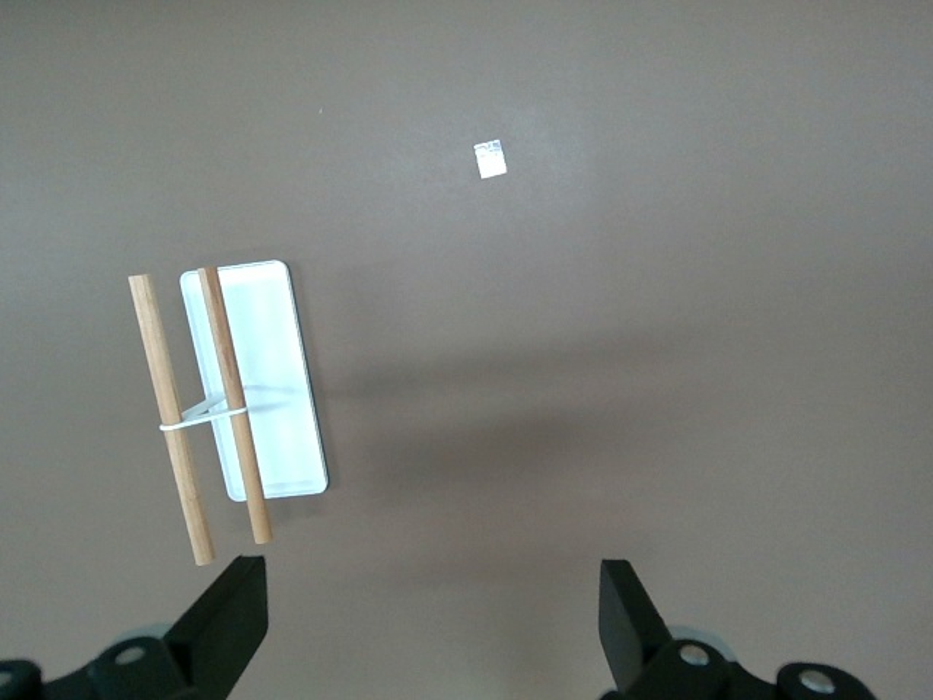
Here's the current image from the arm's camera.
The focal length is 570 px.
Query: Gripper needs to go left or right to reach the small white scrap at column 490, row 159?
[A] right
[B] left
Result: [A] right
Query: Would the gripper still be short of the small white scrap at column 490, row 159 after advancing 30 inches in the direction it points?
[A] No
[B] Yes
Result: [A] No
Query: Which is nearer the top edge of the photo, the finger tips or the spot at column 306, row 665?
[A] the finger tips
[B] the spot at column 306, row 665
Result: [A] the finger tips
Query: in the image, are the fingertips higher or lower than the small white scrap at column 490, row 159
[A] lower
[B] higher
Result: [A] lower
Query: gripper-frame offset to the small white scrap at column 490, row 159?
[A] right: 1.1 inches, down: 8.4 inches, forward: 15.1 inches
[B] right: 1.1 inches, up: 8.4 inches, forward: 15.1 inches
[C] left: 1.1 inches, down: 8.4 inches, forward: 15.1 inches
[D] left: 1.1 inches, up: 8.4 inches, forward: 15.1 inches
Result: [B] right: 1.1 inches, up: 8.4 inches, forward: 15.1 inches
